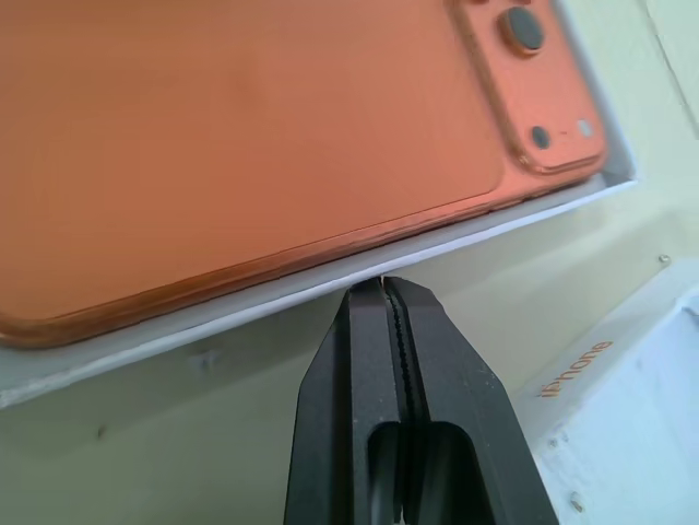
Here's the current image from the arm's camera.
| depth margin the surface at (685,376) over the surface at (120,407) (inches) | 2.8 |
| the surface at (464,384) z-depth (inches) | 2.5 |
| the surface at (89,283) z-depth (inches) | 2.8 |
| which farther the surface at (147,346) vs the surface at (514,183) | surface at (514,183) |
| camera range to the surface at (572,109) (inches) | 5.4 |
